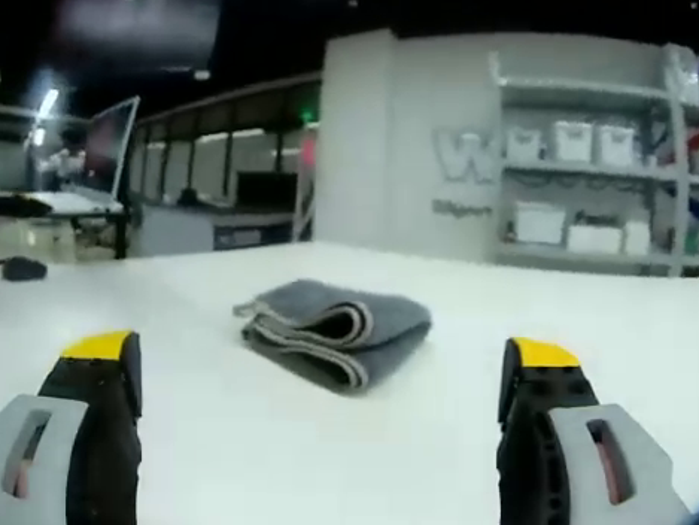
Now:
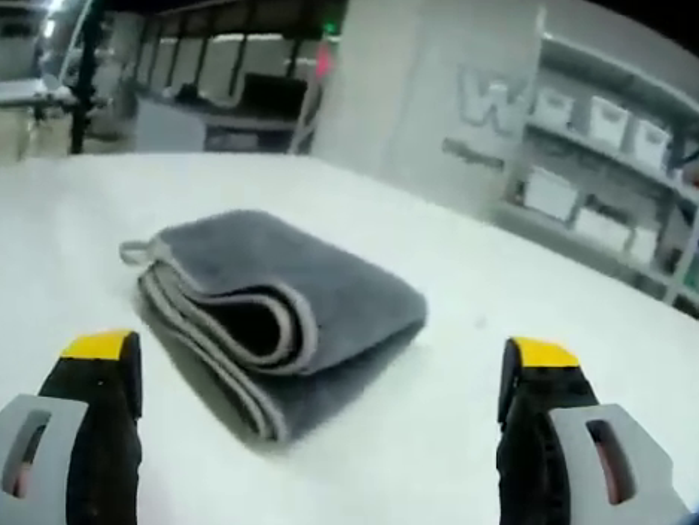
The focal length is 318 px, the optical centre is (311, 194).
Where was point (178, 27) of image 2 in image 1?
[164, 131]
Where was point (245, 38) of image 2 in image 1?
[229, 136]
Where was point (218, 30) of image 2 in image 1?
[202, 131]
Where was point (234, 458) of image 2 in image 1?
[340, 403]
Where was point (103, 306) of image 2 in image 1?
[222, 350]
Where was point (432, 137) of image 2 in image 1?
[421, 202]
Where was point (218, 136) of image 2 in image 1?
[225, 236]
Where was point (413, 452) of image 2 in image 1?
[441, 388]
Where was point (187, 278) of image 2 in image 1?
[281, 319]
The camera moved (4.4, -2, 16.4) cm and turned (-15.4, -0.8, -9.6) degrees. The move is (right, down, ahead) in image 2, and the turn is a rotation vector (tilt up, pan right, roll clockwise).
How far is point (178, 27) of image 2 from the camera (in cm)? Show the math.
Same point in image 1: (164, 131)
Lens distortion: too large to triangulate
Estimated depth ≈ 464.6 cm
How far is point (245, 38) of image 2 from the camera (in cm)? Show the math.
Same point in image 1: (229, 136)
Lens distortion: too large to triangulate
Estimated depth ≈ 393.9 cm
